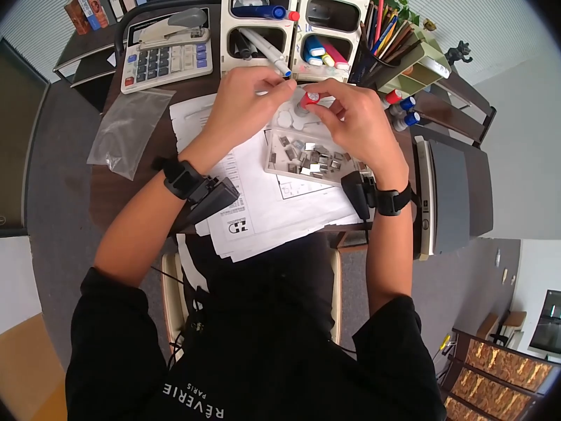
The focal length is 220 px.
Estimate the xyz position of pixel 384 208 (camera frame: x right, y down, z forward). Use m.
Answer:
(0.134, -0.003, 0.257)

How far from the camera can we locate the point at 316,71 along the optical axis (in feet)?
0.972

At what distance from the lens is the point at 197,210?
251mm

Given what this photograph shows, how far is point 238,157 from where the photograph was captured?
29.2 cm

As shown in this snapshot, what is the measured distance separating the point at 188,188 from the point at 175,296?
457 mm

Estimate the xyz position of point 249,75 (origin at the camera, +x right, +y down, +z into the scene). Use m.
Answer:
(-0.032, -0.145, 0.198)

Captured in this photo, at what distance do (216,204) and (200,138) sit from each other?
0.268 ft

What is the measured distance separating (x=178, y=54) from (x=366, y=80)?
33.9 centimetres

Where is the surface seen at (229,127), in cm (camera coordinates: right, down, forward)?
(-5.0, -8.3, 20.2)

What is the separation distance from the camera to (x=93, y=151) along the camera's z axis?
0.761 feet

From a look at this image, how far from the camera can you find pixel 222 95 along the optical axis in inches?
8.07

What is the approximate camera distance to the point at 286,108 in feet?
0.998

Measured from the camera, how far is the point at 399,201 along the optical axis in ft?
0.798

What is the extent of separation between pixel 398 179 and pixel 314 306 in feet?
1.236

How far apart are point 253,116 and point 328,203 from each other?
0.565ft

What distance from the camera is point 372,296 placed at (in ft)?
1.105

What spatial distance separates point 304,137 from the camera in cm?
31.1

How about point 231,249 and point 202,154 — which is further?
point 231,249

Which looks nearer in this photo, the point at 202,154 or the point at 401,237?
the point at 202,154

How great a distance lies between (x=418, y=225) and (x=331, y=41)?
1.687ft
